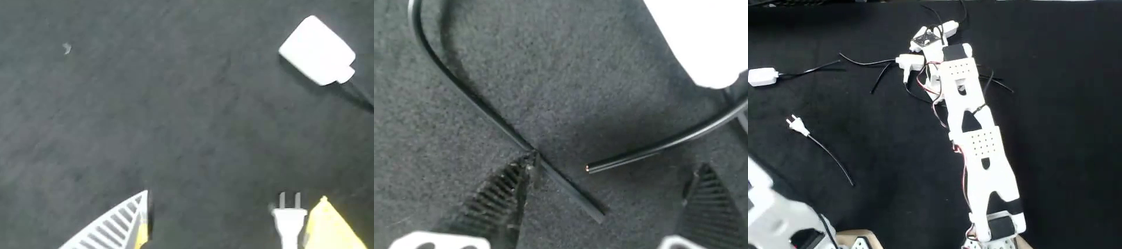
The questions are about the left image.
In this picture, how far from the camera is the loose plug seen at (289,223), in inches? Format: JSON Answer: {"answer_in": 10.3}
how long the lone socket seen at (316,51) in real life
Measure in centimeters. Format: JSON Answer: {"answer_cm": 5.9}
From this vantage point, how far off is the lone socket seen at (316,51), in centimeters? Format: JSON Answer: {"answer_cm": 24.7}
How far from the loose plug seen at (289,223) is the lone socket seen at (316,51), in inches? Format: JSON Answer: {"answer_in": 5.5}
